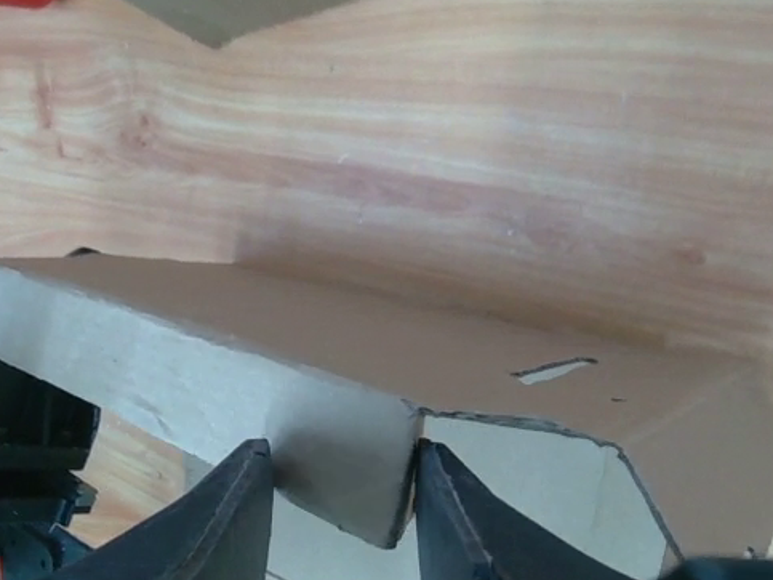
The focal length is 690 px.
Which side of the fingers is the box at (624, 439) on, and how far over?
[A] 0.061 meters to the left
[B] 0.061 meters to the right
[B] 0.061 meters to the right
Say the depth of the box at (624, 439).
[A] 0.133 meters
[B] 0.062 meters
[A] 0.133 meters
